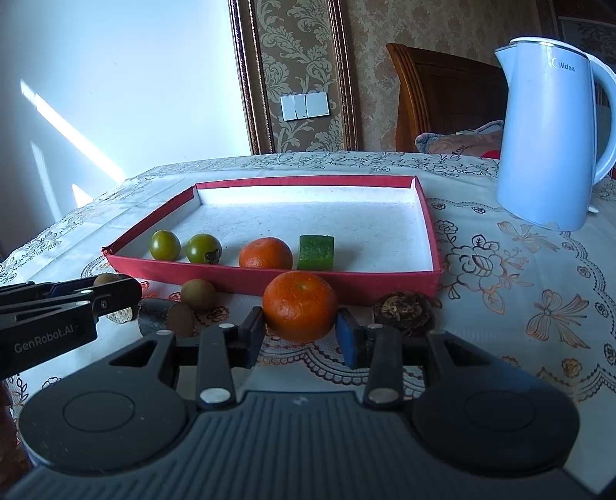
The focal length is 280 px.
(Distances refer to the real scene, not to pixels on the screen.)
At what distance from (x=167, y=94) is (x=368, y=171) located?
0.773 meters

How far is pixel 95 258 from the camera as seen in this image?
0.328 meters

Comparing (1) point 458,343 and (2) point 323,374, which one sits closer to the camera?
(1) point 458,343

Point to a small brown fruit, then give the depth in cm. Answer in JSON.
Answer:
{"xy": [198, 294], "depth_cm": 20.8}

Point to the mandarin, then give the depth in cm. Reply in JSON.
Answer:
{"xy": [299, 312], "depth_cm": 13.2}

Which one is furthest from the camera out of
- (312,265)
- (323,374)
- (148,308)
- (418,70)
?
(418,70)

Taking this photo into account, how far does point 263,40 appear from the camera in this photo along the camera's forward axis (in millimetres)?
786

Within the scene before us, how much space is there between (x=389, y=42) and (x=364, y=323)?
1.274m

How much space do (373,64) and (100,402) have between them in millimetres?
1292

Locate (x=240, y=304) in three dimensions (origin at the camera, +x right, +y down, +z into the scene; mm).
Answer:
(-46, 48, 221)

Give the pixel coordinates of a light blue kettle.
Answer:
[547, 127]

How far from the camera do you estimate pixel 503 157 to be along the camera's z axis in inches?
11.81

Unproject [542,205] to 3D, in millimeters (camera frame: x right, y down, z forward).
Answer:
(293, -46, 251)

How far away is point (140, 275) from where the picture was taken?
0.853ft

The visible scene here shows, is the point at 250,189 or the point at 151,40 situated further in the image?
the point at 151,40

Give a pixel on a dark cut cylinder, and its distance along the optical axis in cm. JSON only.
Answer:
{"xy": [162, 317], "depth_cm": 17.5}

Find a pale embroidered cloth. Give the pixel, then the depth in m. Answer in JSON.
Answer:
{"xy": [539, 269], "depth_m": 0.193}

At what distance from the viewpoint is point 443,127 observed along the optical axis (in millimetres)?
1082

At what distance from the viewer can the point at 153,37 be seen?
0.701m

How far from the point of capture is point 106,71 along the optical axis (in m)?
0.696

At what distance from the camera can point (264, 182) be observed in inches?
15.04

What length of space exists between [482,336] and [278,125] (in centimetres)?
94.0
